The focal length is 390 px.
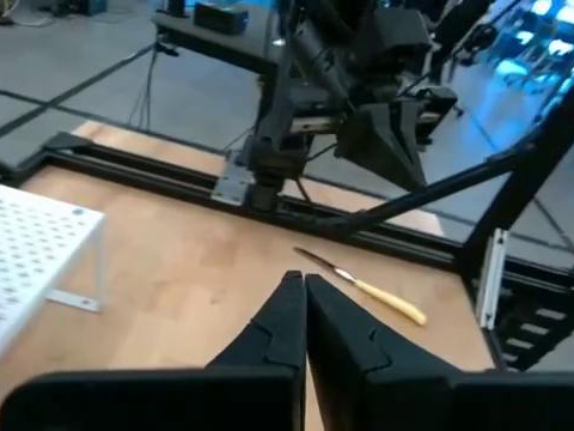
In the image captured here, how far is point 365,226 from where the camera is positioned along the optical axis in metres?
0.642

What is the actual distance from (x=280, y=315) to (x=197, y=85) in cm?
350.3

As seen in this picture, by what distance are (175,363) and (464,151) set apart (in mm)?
3612

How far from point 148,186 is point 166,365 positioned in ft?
1.067

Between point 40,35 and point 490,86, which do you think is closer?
point 40,35

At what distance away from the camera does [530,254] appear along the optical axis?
2519 mm

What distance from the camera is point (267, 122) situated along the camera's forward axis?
59.1 centimetres

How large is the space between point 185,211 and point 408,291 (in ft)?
1.213

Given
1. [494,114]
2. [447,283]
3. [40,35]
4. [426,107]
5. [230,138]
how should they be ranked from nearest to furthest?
1. [426,107]
2. [447,283]
3. [230,138]
4. [40,35]
5. [494,114]

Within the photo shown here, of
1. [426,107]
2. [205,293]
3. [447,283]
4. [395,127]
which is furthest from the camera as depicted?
[447,283]

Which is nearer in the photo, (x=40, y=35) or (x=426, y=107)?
(x=426, y=107)

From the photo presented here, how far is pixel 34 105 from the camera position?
240.5cm

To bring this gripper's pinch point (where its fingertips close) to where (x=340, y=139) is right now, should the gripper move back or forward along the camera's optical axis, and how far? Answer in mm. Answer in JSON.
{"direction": "forward", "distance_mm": 236}

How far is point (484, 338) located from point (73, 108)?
8.962 feet

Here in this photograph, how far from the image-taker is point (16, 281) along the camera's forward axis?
279mm

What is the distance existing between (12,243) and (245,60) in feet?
2.611

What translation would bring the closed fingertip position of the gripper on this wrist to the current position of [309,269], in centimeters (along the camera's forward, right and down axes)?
(47.3, 2.9, 6.1)

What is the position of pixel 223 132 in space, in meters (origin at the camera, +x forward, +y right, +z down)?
(2.719, -0.454, -0.586)

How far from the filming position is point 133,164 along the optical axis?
66.0 centimetres

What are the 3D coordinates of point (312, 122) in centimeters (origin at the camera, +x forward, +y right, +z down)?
(33.6, 2.2, -8.0)

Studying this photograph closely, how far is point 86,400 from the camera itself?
35 mm

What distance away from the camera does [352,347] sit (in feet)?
0.216

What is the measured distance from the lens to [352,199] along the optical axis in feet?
2.534

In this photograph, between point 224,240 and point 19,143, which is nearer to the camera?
point 224,240

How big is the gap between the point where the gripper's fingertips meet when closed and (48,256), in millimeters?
281

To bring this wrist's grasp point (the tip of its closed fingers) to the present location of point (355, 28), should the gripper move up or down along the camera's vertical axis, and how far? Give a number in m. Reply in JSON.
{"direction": "up", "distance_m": 0.188}

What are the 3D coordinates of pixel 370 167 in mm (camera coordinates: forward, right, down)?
(343, 72, -42)
